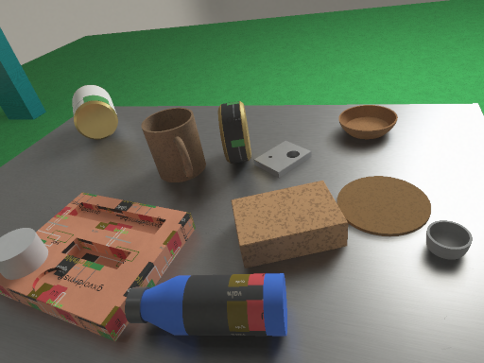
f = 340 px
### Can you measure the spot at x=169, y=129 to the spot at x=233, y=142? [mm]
Around 117 millimeters

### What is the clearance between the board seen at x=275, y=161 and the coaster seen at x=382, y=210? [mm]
Around 78 millimeters

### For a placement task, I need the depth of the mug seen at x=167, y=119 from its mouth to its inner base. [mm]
Around 74 millimeters

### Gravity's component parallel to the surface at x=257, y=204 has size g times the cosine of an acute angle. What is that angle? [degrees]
Around 90°

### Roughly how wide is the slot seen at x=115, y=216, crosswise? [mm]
Around 24 millimeters

